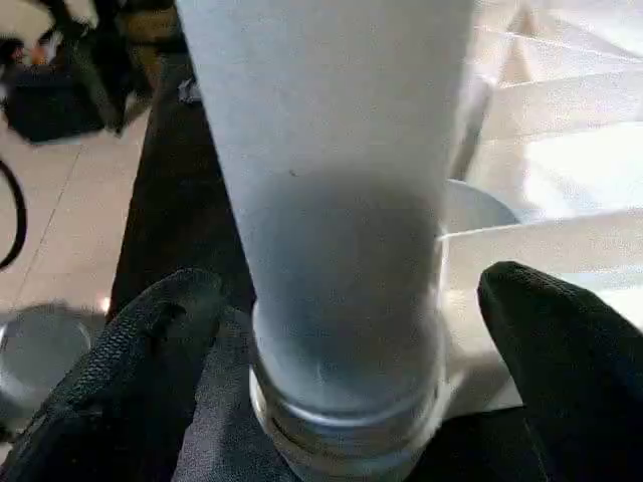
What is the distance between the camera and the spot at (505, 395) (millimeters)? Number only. 127
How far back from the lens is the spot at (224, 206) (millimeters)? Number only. 207
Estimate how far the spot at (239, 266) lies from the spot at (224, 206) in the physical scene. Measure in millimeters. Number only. 45
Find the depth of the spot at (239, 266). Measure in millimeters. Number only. 176
